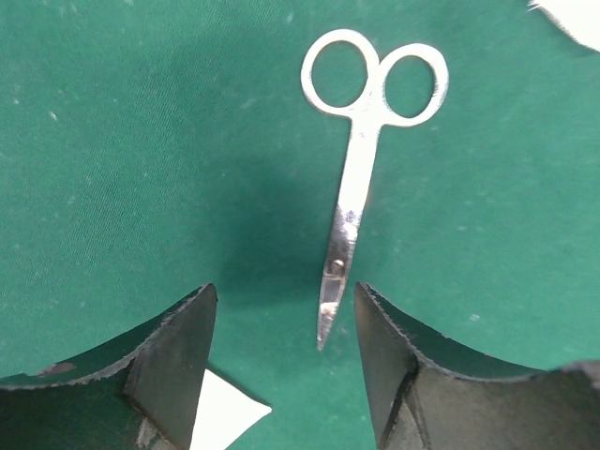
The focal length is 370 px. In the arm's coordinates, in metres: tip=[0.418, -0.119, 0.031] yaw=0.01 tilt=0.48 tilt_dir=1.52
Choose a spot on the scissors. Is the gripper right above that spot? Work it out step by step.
Scissors: pixel (369, 112)
Where the gripper would land: (285, 273)
Gap right in the image: about 0.032 m
Gap up in the image: about 0.068 m
Image right, in the arm's axes = (cos(yaw), sin(yaw)) = (cos(0.01), sin(0.01)) = (1.000, 0.010)
Image up, in the arm's axes = (-sin(yaw), cos(yaw)) = (-0.010, 1.000)
Move = gap right * image right + gap up * image up = 0.032 * (1.000, 0.010) + 0.068 * (-0.010, 1.000) = (0.031, 0.068) m
Target = tip + move = (0.418, -0.119) + (0.031, 0.068) = (0.449, -0.051) m
Distance to move = sqrt(0.031^2 + 0.068^2) = 0.075 m
Lined up (within 0.02 m)? 0.075 >= 0.02, so no
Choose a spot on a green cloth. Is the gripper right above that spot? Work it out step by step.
Green cloth: pixel (172, 163)
Where the gripper would land: (285, 273)
Gap right in the image: about -0.044 m
Gap up in the image: about 0.048 m
Image right, in the arm's axes = (cos(yaw), sin(yaw)) = (cos(0.01), sin(0.01)) = (1.000, 0.010)
Image up, in the arm's axes = (-sin(yaw), cos(yaw)) = (-0.010, 1.000)
Move = gap right * image right + gap up * image up = -0.044 * (1.000, 0.010) + 0.048 * (-0.010, 1.000) = (-0.044, 0.048) m
Target = tip + move = (0.418, -0.119) + (-0.044, 0.048) = (0.374, -0.071) m
Distance to move = sqrt((-0.044)^2 + 0.048^2) = 0.065 m
Lined up (within 0.02 m)? 0.065 >= 0.02, so no
